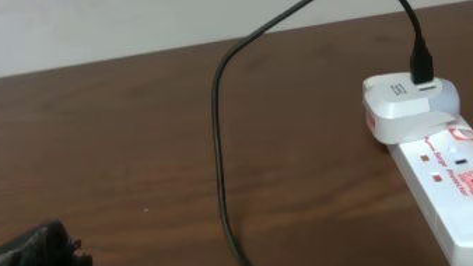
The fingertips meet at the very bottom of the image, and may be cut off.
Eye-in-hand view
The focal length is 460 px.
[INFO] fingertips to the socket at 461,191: 231 millimeters
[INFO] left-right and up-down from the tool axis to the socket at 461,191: right: 110 millimeters; down: 109 millimeters
